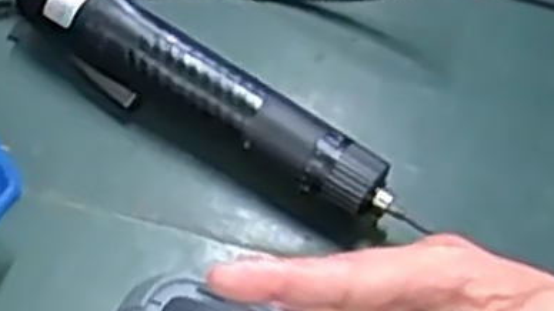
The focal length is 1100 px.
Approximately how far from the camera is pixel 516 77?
0.579m

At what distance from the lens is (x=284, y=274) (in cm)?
39.0

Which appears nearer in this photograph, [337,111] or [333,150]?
[333,150]

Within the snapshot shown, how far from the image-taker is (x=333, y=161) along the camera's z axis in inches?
19.59

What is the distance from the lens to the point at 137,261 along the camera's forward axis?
0.484 metres

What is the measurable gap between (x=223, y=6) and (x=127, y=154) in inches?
3.91

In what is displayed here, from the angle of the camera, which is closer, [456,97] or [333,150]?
[333,150]

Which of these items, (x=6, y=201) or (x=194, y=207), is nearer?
(x=6, y=201)

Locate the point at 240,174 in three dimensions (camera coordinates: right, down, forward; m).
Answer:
(-0.017, 0.009, 0.512)

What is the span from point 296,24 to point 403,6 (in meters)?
0.063

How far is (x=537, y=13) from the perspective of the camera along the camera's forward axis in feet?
1.976

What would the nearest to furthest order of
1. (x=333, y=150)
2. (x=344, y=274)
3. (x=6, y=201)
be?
(x=344, y=274) → (x=6, y=201) → (x=333, y=150)

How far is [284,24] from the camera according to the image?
575mm

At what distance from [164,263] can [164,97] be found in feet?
0.272

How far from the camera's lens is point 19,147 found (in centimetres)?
52.3

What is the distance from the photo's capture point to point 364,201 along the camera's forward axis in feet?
1.629

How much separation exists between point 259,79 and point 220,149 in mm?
40

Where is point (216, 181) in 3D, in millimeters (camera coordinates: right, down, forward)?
(-29, 12, 518)

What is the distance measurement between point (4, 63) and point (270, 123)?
0.147m

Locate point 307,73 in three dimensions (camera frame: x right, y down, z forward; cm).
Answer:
(1.5, -4.1, 56.0)

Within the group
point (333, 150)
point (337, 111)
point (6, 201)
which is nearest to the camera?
point (6, 201)

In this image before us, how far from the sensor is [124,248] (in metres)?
0.490

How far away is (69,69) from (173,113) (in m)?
0.059
